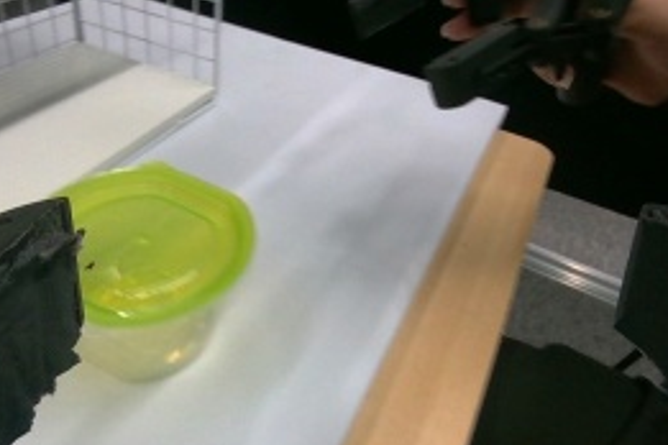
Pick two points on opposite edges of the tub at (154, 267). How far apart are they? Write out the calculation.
True size ≈ 11.0 cm
Edge pixels: (151, 161), (176, 372)
Apparent size = √((176 - 151)² + (372 - 161)²) = 212 px
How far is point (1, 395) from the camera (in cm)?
6.9
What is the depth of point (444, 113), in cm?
53.0
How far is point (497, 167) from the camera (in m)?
0.502
